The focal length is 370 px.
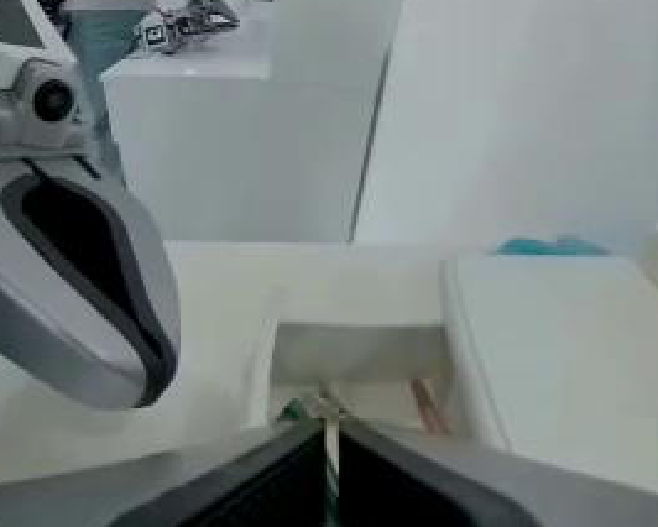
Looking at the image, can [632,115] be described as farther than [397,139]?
No

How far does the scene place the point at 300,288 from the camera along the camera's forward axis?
27.5 cm

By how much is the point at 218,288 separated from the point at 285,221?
2.263 feet

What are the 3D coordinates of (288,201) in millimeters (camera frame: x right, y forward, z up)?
(-101, 903, 151)

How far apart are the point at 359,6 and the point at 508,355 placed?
72.8 centimetres

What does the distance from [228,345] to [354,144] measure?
691 mm

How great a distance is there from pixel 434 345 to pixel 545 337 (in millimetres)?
60

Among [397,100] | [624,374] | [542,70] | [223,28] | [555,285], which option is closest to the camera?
[624,374]

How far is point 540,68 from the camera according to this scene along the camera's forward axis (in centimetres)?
29.2

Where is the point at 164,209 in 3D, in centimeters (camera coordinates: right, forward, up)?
(-40.7, 87.6, 13.0)

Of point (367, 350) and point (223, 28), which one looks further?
point (223, 28)

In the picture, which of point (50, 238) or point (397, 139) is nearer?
point (50, 238)

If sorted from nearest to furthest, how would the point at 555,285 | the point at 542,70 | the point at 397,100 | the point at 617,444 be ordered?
the point at 617,444, the point at 555,285, the point at 542,70, the point at 397,100

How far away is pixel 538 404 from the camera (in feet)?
0.378

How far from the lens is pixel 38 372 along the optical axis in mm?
94

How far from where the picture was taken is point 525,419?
11.1 cm

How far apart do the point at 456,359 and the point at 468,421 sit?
0.024 m

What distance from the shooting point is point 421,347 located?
0.612ft

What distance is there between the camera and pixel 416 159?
59.3cm

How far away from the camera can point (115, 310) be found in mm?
106

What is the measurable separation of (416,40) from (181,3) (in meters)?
1.704

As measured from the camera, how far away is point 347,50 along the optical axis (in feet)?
2.245

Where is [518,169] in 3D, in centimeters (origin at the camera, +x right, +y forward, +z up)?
(18.7, 33.6, 9.1)
